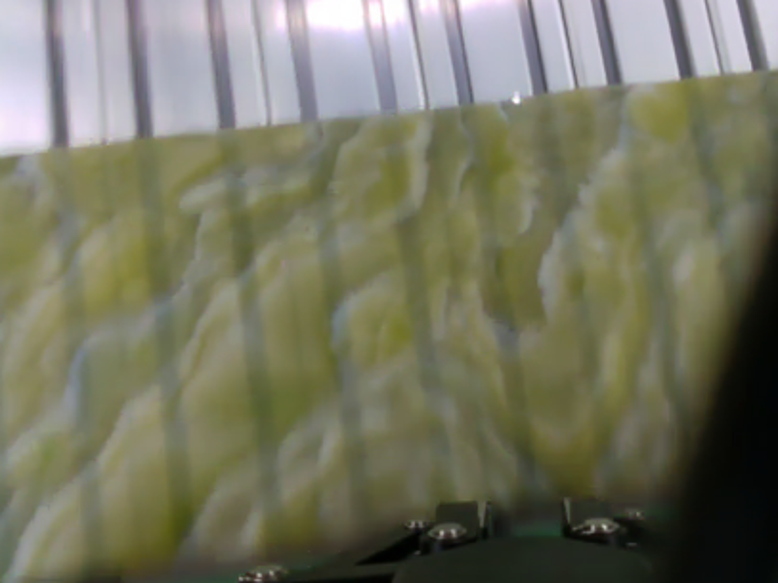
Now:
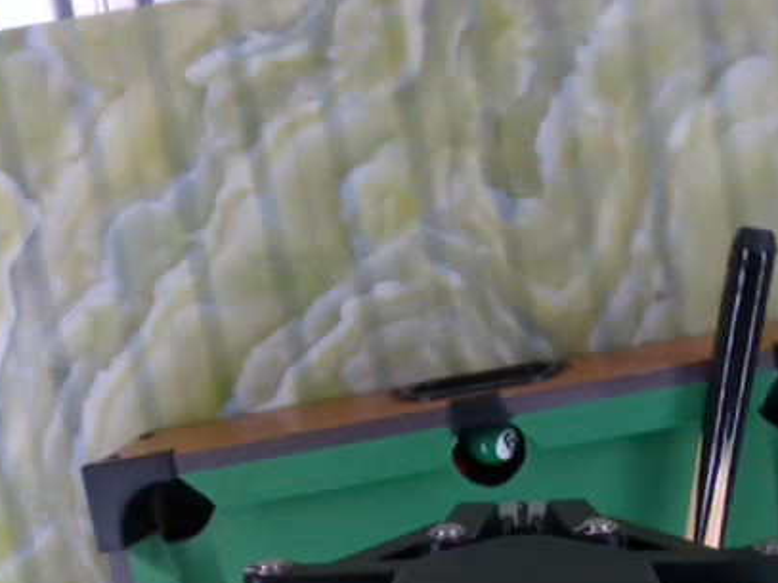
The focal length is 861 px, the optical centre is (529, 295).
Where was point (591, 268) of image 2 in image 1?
[596, 402]
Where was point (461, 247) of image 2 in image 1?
[457, 377]
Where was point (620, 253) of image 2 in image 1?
[626, 387]
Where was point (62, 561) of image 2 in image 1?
out of view
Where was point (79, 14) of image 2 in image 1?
[74, 144]
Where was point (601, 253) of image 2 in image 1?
[605, 387]
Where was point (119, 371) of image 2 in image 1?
[65, 504]
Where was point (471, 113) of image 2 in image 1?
[472, 244]
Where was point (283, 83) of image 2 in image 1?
[281, 212]
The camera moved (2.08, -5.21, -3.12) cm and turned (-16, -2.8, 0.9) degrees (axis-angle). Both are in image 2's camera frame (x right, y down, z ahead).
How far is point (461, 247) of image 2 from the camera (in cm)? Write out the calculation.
Match in image 1: (457, 377)
Lens distortion: small
Corrected for the turn = (457, 377) rotated by (16, 2.8, -0.9) degrees = (498, 135)
Shift in y = 135 − 247 = -112 px
Pixels from centre = 135 − 295 = -160 px
Depth = (focal length × move down − pixels from centre × move ahead) ÷ shift = (861 × (-5.21) − (-160) × (-3.12)) ÷ (-112) = (-4485.81 − 499.2) ÷ (-112) = -4985.01 ÷ (-112) = 44.5 cm
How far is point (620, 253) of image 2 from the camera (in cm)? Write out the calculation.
Match in image 1: (626, 387)
Lens distortion: small
Corrected for the turn = (626, 387) rotated by (16, 2.8, -0.9) degrees = (670, 143)
Shift in y = 143 − 253 = -110 px
Pixels from centre = 143 − 295 = -152 px
Depth = (focal length × move down − pixels from centre × move ahead) ÷ shift = (861 × (-5.21) − (-152) × (-3.12)) ÷ (-110) = (-4485.81 − 474.24) ÷ (-110) = -4960.05 ÷ (-110) = 45.1 cm
